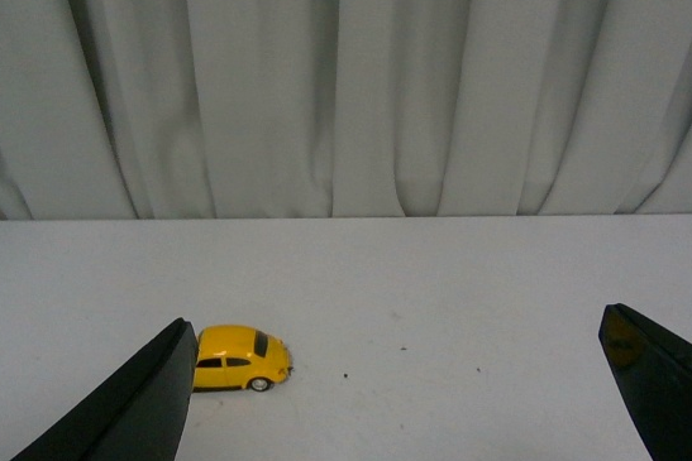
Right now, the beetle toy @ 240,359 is 0.283 m from the gripper tips.
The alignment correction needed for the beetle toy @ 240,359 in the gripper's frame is 0.076 m left and 0.203 m down.
